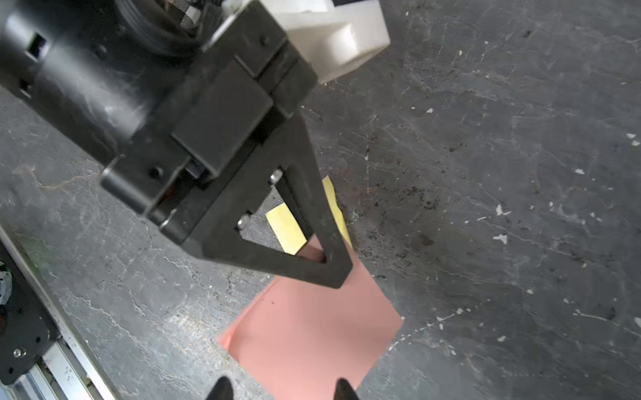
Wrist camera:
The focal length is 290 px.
[request] I want to know how far the spot at (x=580, y=249) is from the camera.
(A) 27.9 cm
(B) 45.6 cm
[reply] (A)
[request] Tell me how far into the scene the spot at (x=612, y=55) sits, measured from the camera.
(A) 32.8 cm
(B) 71.8 cm
(C) 48.6 cm
[reply] (A)
[request] Which is farther out, the spot at (x=64, y=6) or the spot at (x=388, y=330)?
(A) the spot at (x=64, y=6)
(B) the spot at (x=388, y=330)
[reply] (B)
[request] Can you measure the spot at (x=612, y=55) to the spot at (x=505, y=368)?
(A) 56.3 cm
(B) 15.6 cm
(C) 29.6 cm
(D) 107.1 cm
[reply] (C)
[request] What's the depth of the spot at (x=505, y=368) in this frame?
(A) 25.5 cm
(B) 41.4 cm
[reply] (A)
[request] Next, the distance between the spot at (x=64, y=6) and the spot at (x=328, y=10).
(A) 43.2 cm
(B) 9.4 cm
(C) 20.1 cm
(D) 4.4 cm
[reply] (B)
[request] If I'm looking through this camera, how far away is the spot at (x=328, y=10)?
(A) 20.8 cm
(B) 33.0 cm
(C) 13.1 cm
[reply] (C)
[request] From where this photo was taken, how far away is the spot at (x=287, y=324)?
(A) 21.6 cm
(B) 13.5 cm
[reply] (B)
